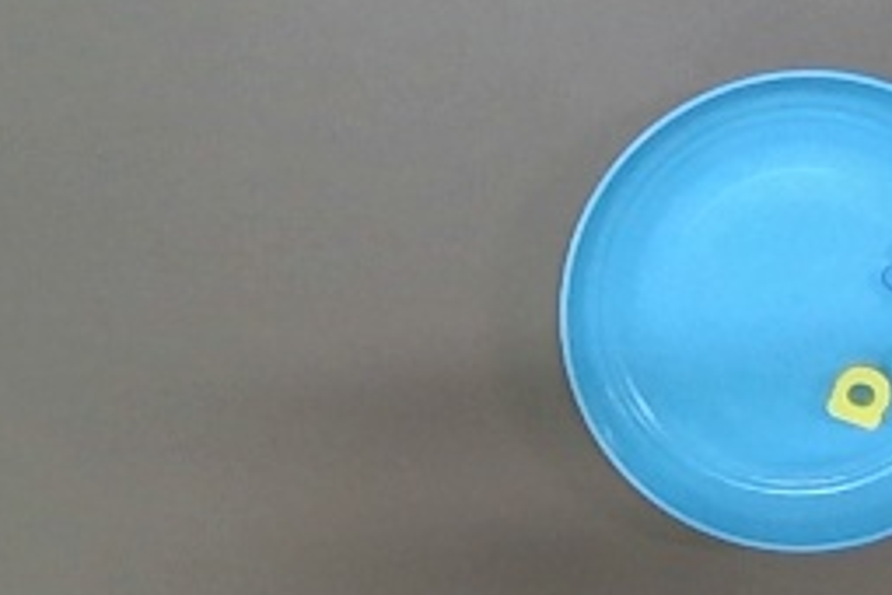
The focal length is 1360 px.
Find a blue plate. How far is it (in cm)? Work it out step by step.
Position in the image: (746, 239)
Endpoints: (804, 71), (804, 547)
Size in pixels = 547 - 71 = 476 px
Real size ≈ 19.6 cm
Distance from the camera = focal length * real size / size in pixels = 1360 * 19.6 / 476 = 56.0 cm
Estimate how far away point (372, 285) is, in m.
0.568
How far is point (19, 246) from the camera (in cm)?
56.6
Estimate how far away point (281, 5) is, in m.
0.548
